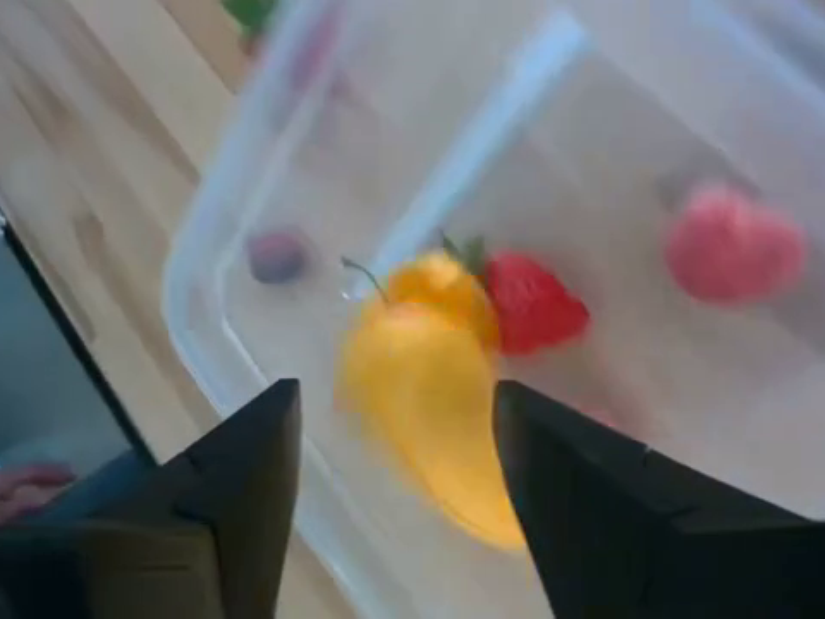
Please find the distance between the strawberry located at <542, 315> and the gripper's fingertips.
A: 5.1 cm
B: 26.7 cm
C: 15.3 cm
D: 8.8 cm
D
